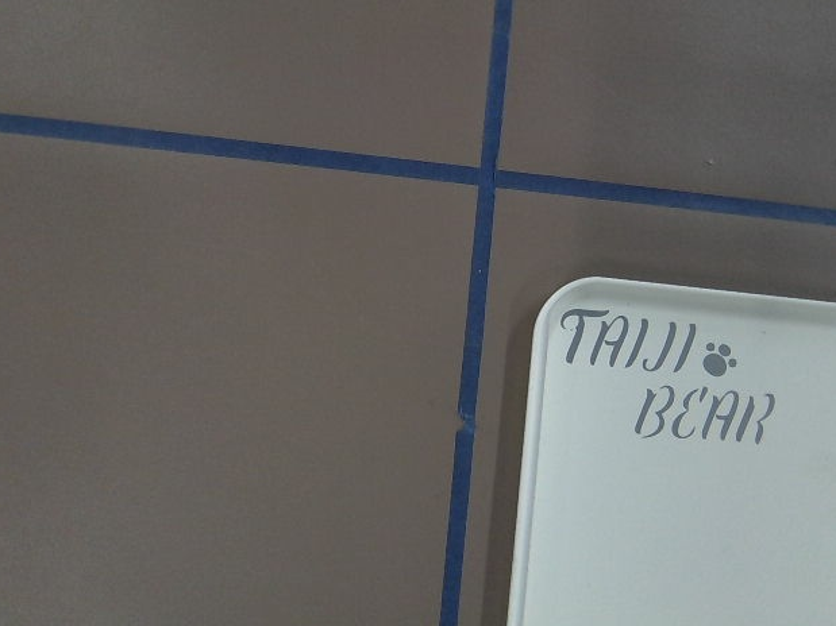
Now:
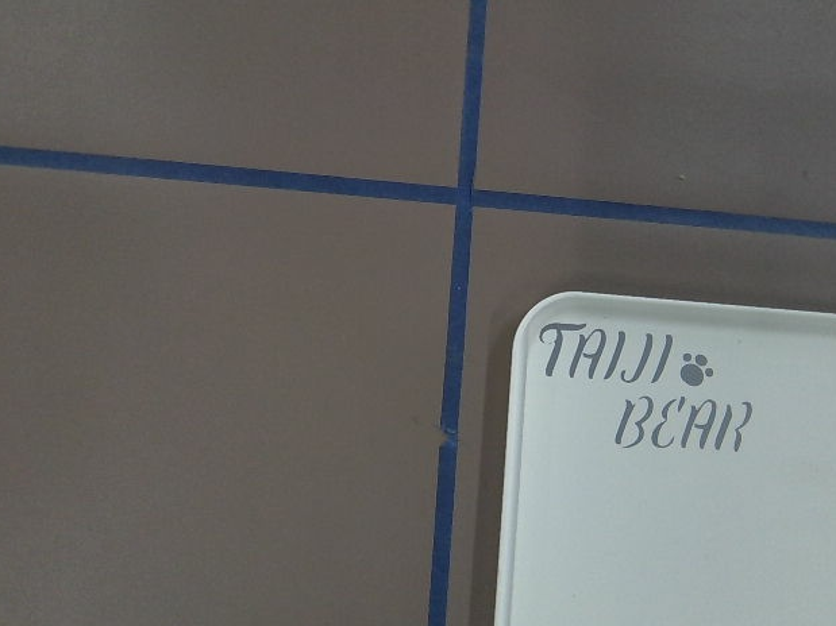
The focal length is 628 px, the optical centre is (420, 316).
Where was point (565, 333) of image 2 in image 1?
[587, 320]
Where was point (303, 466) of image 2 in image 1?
[317, 449]
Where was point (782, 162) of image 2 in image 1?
[812, 149]
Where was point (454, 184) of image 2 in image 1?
[477, 164]
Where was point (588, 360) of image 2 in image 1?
[609, 348]
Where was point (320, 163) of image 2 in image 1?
[340, 140]
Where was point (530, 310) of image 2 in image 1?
[552, 296]
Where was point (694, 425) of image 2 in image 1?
[716, 416]
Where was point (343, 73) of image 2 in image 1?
[366, 47]
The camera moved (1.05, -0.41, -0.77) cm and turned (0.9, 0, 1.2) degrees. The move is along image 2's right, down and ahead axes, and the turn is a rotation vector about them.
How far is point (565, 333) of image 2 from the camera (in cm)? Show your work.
Same point in image 1: (587, 320)
Lens distortion: small
Corrected for the turn = (587, 320) rotated by (-0.9, 0, -1.2) degrees = (587, 326)
Shift in x = 587 − 565 = 22 px
Pixels from centre = 587 − 420 = 167 px
Depth = (focal length × move right − pixels from centre × move ahead) / shift = (628 × 1.05 − 167 × (-0.77)) / 22 = (659.4 − (-128.59)) / 22 = 787.99 / 22 = 35.8 cm
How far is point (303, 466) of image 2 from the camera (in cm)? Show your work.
Same point in image 1: (317, 449)
Lens distortion: small
Corrected for the turn = (317, 449) rotated by (-0.9, 0, -1.2) degrees = (320, 461)
Shift in x = 320 − 303 = 17 px
Pixels from centre = 320 − 420 = -100 px
Depth = (focal length × move right − pixels from centre × move ahead) / shift = (628 × 1.05 − (-100) × (-0.77)) / 17 = (659.4 − 77) / 17 = 582.4 / 17 = 34.3 cm
